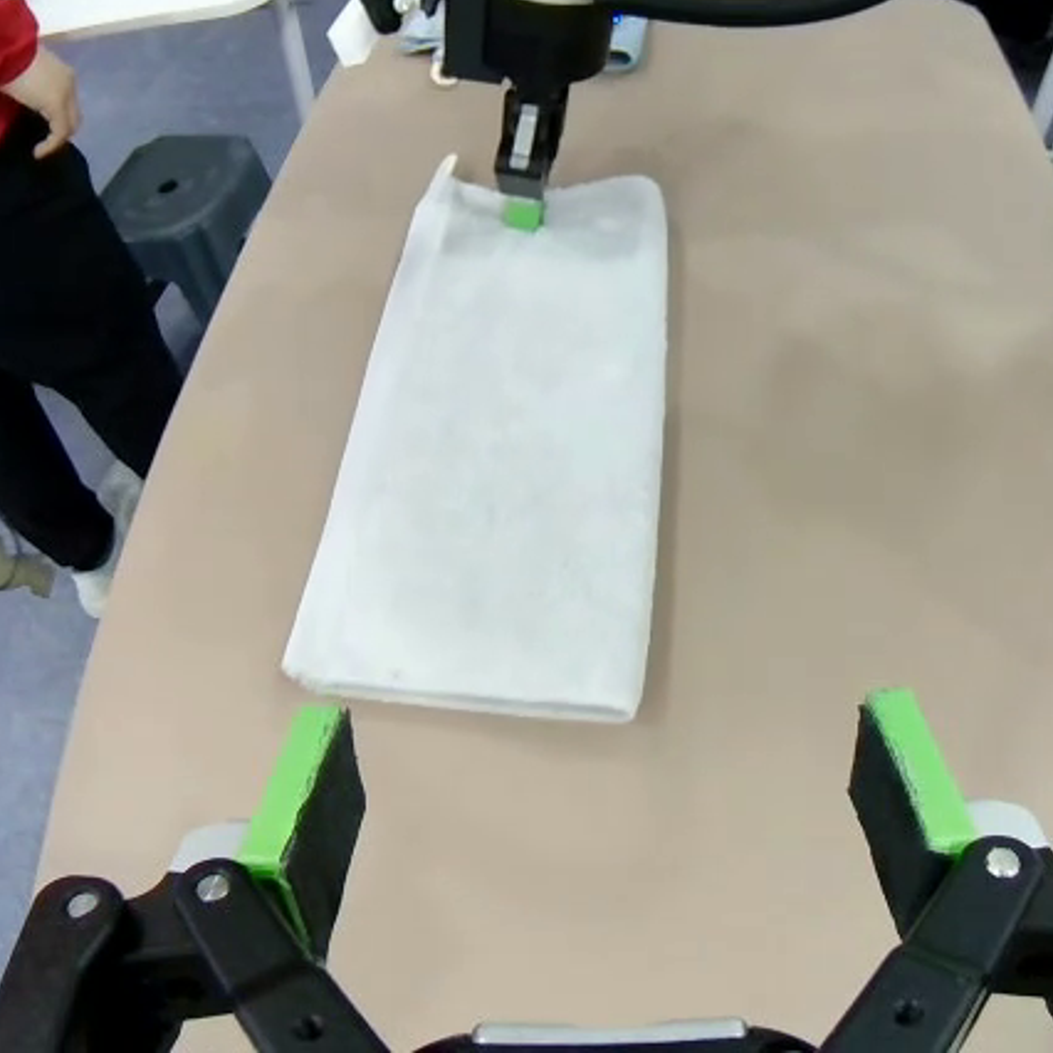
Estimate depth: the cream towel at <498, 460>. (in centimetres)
approximately 48 centimetres
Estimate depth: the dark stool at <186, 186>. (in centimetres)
approximately 130 centimetres
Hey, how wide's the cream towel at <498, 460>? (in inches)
approximately 7 inches
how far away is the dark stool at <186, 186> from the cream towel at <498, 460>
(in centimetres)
approximately 113 centimetres
